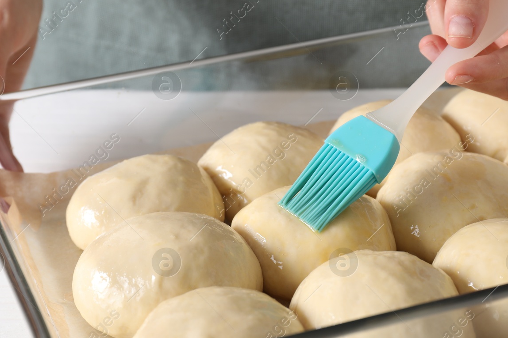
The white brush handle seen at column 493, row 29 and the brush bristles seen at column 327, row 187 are 9.8 centimetres apart.
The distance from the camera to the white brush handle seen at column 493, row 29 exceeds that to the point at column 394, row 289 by 5.1 centimetres.
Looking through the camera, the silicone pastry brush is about 36.0 centimetres away.
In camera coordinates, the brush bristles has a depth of 35.5 centimetres.
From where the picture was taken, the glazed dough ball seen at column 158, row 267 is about 33.5 centimetres away.
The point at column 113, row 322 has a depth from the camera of 33.8 centimetres.
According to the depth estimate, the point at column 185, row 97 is 47.9 centimetres from the camera.
